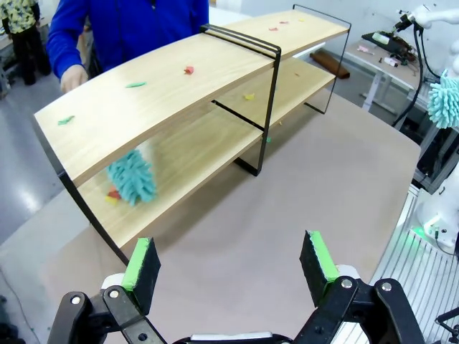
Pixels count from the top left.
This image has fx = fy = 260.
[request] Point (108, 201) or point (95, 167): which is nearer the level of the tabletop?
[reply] Point (108, 201) is lower.
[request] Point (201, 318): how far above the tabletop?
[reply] It's 0.0 centimetres up.
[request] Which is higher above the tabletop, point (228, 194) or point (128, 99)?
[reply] It's point (128, 99).
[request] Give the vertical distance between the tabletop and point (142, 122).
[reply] It's 33.9 centimetres up.
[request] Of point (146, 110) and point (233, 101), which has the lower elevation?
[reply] Point (233, 101) is lower.
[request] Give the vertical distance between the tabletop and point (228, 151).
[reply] Its height is 15.9 centimetres.
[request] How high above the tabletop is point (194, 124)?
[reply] Its height is 15.5 centimetres.
